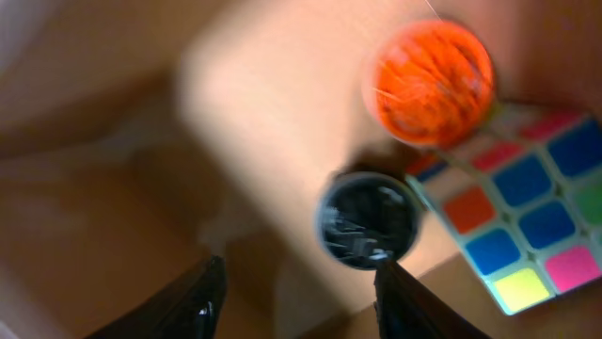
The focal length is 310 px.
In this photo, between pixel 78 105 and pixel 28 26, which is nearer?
pixel 28 26

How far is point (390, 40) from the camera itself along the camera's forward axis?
5.95 inches

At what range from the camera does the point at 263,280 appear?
0.195 meters

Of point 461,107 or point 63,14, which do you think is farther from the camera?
point 461,107

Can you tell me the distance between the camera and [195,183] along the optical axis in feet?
0.604

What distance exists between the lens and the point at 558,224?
0.349 ft

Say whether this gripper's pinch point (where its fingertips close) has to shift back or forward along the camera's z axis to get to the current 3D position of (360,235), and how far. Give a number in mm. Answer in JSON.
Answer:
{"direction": "forward", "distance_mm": 59}

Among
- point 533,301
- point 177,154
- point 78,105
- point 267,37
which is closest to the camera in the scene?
point 533,301

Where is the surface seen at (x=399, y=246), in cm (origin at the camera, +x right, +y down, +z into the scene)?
(5.0, 3.9, 15.2)

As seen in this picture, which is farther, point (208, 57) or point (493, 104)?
point (208, 57)

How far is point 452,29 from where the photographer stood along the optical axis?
0.132 metres

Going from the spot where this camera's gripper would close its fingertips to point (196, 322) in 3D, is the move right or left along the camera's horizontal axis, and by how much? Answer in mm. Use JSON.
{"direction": "left", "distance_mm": 27}

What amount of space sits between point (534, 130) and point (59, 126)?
0.199 meters

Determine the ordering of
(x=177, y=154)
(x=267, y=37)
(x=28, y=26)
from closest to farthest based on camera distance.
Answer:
(x=28, y=26) < (x=267, y=37) < (x=177, y=154)

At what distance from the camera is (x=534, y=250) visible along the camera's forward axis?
10.9 cm

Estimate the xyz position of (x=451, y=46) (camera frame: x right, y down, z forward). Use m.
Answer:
(0.068, -0.054, 0.133)

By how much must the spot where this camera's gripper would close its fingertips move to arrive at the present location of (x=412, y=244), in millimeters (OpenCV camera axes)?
(57, 3, 57)

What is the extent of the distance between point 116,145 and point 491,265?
0.201 metres

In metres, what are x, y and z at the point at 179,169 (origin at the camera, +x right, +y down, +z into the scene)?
(-0.072, 0.000, 0.183)

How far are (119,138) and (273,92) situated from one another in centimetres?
9.7

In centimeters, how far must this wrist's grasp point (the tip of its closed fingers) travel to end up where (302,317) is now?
12.1

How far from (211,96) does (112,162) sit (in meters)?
0.072

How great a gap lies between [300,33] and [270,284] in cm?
15.0

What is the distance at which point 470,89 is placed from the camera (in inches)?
5.35

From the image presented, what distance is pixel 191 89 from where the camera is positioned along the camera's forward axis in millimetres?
170

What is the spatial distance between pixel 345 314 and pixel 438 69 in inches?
6.04

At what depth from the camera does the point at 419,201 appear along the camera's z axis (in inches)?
6.09
